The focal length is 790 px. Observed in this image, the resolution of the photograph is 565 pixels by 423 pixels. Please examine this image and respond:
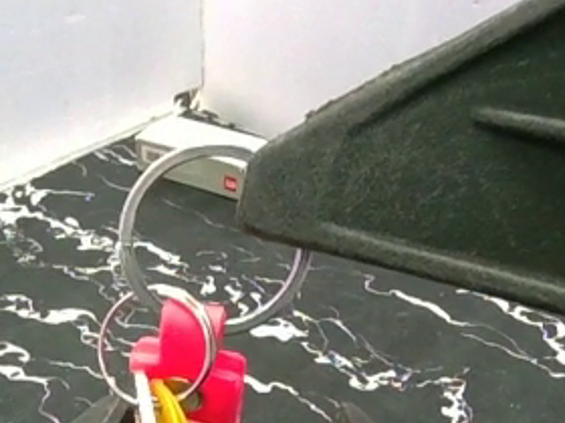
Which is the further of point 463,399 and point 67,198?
point 67,198

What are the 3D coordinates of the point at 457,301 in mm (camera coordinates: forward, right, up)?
(561, 122, -64)

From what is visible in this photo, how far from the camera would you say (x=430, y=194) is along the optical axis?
114 mm

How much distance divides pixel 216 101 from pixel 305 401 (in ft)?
1.63

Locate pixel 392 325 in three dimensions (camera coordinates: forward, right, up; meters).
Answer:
(0.532, 0.074, -0.077)

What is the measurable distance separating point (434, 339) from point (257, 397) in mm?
132

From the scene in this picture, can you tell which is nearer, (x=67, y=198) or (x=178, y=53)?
(x=67, y=198)

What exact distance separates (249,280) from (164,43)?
35.6 centimetres

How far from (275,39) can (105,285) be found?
1.163 feet

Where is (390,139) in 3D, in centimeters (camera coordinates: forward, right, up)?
(11.4, 1.5, 1.0)

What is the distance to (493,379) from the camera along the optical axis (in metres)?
0.49

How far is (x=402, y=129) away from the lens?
114 millimetres

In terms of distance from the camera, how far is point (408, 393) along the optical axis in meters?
0.47

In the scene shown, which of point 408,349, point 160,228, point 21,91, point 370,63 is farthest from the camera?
point 370,63

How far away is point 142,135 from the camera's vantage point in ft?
2.30

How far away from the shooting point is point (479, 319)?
543mm

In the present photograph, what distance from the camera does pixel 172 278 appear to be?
567mm

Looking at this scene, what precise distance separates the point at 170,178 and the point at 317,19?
0.687 ft

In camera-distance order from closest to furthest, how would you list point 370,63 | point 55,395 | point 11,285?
1. point 55,395
2. point 11,285
3. point 370,63

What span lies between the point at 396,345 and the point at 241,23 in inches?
17.16

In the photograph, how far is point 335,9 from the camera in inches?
29.62

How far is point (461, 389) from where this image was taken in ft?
1.57

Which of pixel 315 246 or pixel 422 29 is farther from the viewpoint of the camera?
pixel 422 29
